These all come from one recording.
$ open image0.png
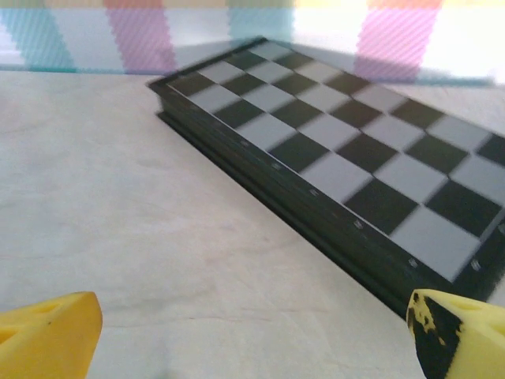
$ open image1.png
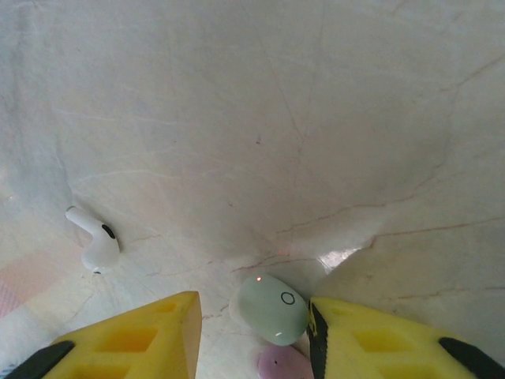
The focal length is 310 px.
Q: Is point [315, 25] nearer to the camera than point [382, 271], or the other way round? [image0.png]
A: Point [382, 271]
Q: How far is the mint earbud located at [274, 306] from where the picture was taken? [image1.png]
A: Approximately 8.5 cm
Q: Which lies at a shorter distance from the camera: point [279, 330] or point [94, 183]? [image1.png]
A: Point [279, 330]
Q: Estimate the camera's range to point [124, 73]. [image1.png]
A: Approximately 8.9 cm
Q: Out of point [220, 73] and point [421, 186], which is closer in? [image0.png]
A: Point [421, 186]
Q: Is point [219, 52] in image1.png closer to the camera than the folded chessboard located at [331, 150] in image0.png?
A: Yes
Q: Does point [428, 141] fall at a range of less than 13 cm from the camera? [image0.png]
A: No
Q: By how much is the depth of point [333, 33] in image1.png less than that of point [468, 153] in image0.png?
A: 19.6 cm
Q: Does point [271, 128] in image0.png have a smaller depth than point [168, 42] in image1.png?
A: No
